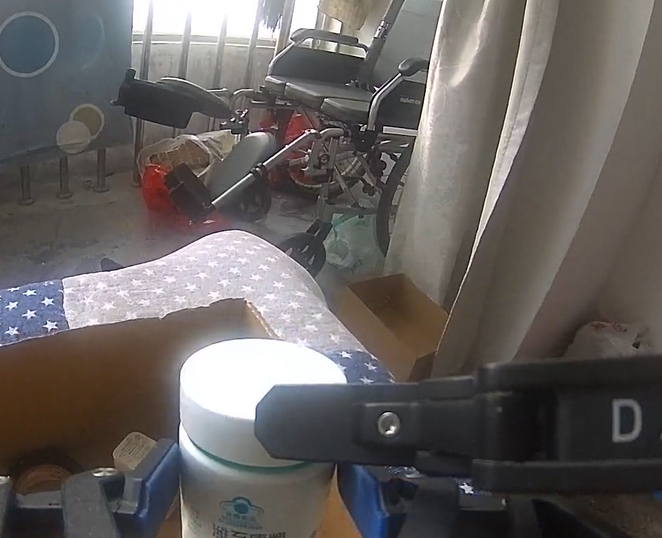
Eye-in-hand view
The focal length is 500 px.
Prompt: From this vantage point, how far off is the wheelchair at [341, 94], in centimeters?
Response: 146.0 cm

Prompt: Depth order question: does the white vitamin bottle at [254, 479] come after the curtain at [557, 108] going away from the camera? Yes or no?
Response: no

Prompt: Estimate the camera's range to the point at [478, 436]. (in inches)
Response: 3.0 in

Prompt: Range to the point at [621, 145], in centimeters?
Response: 97.8 cm

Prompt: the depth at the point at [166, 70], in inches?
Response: 67.8 in

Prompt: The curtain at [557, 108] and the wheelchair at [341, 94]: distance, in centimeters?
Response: 70.9 cm

